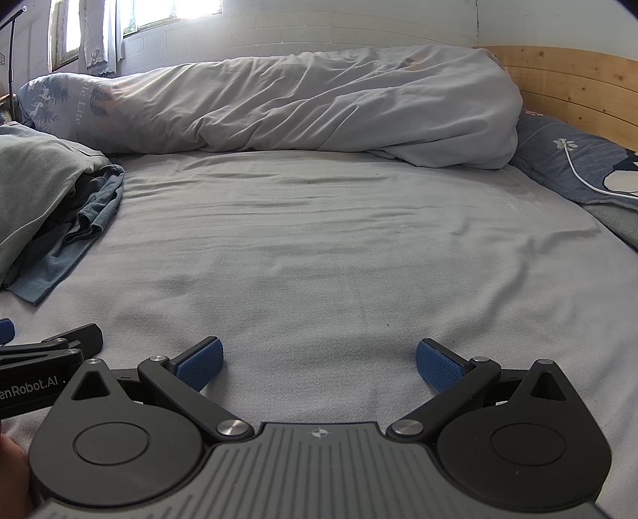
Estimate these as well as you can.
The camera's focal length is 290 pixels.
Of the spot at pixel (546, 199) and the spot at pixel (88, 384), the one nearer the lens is the spot at pixel (88, 384).
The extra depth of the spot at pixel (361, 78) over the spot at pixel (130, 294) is 43 centimeters.
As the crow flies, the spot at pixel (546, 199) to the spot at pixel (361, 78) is 50 centimeters.
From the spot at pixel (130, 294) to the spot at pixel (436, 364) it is 20 centimeters.
